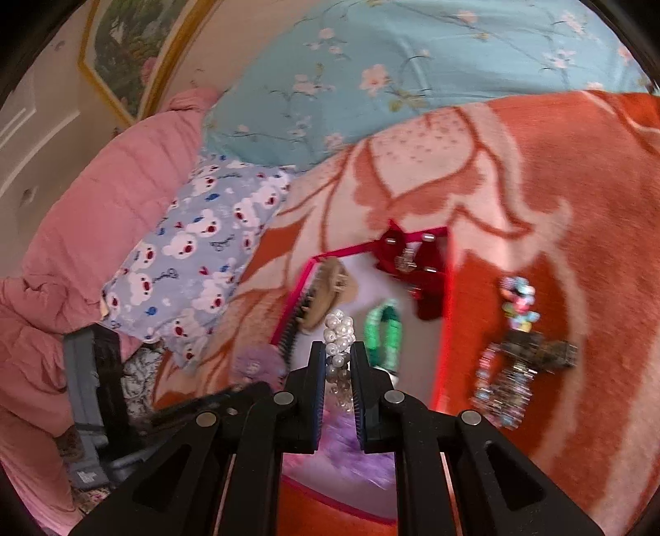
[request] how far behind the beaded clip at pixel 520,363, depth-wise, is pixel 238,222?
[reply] 0.365 m
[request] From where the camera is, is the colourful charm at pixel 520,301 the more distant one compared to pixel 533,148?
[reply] no
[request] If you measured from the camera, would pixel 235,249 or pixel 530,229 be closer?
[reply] pixel 530,229
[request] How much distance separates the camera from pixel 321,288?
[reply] 0.312 m
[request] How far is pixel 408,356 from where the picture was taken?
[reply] 0.219 m
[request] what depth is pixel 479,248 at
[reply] 0.250 m
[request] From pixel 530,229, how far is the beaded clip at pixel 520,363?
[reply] 0.154 m
